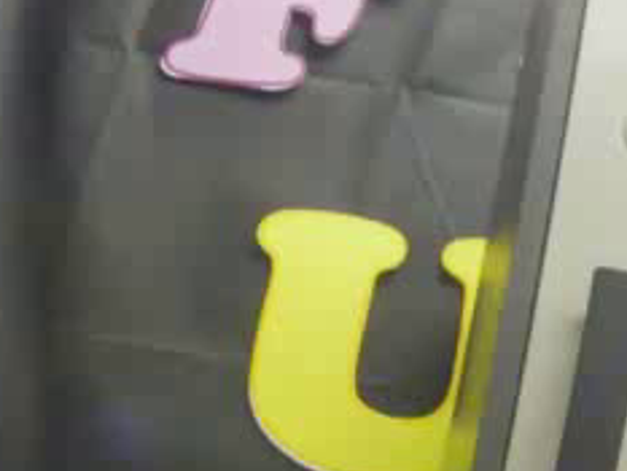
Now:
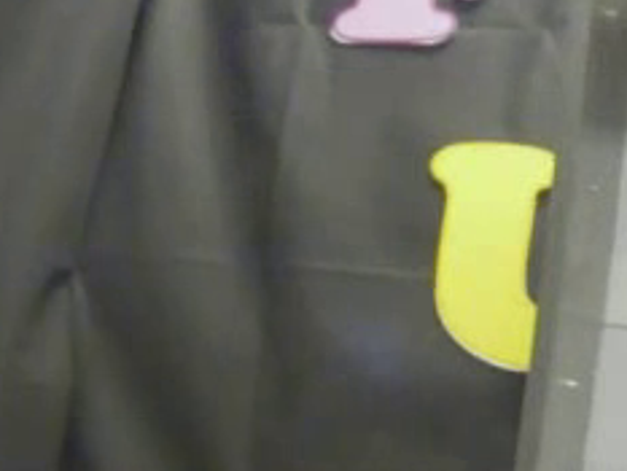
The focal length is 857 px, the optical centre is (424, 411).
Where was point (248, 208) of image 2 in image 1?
[33, 257]
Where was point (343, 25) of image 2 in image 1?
[177, 57]
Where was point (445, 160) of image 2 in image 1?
[274, 226]
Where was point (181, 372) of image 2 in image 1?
out of view
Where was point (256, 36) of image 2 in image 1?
[75, 57]
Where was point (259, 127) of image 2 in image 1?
[58, 162]
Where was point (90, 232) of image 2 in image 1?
out of view
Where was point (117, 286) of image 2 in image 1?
out of view
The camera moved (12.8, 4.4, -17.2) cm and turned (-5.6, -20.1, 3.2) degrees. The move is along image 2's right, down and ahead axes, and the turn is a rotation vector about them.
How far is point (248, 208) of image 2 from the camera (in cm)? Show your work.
Match in image 1: (33, 257)
Lens distortion: too large to triangulate
Depth by eye ≈ 128.3 cm
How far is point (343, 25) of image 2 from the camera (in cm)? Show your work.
Match in image 1: (177, 57)
Lens distortion: too large to triangulate
Depth by eye ≈ 126.9 cm
